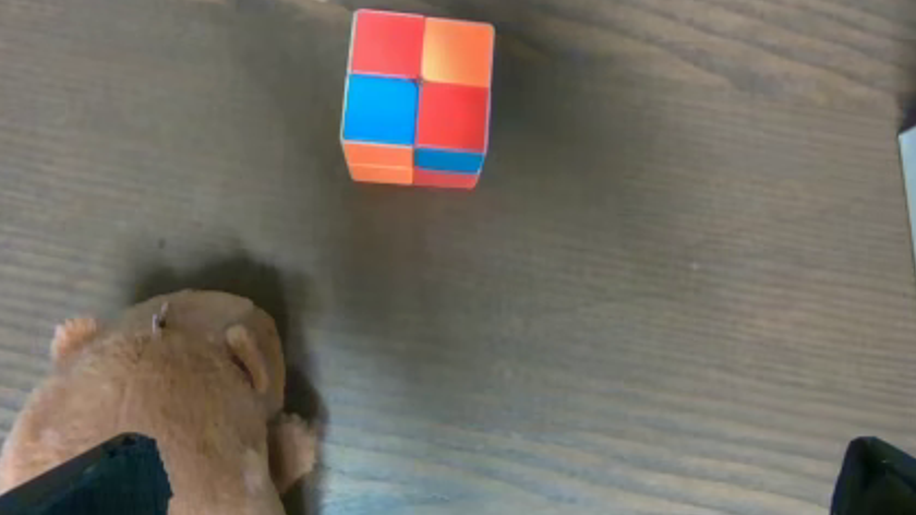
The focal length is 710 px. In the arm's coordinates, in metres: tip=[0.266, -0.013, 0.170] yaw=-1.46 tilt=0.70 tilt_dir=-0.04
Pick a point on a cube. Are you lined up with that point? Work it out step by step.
Cube: at (413, 127)
Spot straight below the gripper: (423, 423)
Gap right in the picture ≈ -0.010 m
Gap up in the picture ≈ 0.099 m
Picture right, in the arm's axes = (cos(yaw), sin(yaw)) = (cos(-1.46), sin(-1.46)) = (0.111, -0.994)
Picture up, in the arm's axes = (-sin(yaw), cos(yaw)) = (0.994, 0.111)
Move = gap right × picture right + gap up × picture up = -0.010 × (0.111, -0.994) + 0.099 × (0.994, 0.111) = (0.097, 0.021) m
Target = tip + move = (0.266, -0.013) + (0.097, 0.021) = (0.363, 0.008) m
Distance to move = √(0.097² + 0.021²) = 0.099 m
Lined up (within 0.02 m)? 0.099 ≥ 0.02, so no
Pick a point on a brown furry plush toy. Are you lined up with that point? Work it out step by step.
Brown furry plush toy: at (171, 374)
Spot straight below the gripper: (423, 423)
Gap right in the picture ≈ -0.074 m
Gap up in the picture ≈ 0.015 m
Picture right, in the arm's axes = (cos(yaw), sin(yaw)) = (cos(-1.46), sin(-1.46)) = (0.111, -0.994)
Picture up, in the arm's axes = (-sin(yaw), cos(yaw)) = (0.994, 0.111)
Move = gap right × picture right + gap up × picture up = -0.074 × (0.111, -0.994) + 0.015 × (0.994, 0.111) = (0.007, 0.075) m
Target = tip + move = (0.266, -0.013) + (0.007, 0.075) = (0.273, 0.062) m
Distance to move = √(0.007² + 0.075²) = 0.075 m
Lined up (within 0.02 m)? 0.075 ≥ 0.02, so no
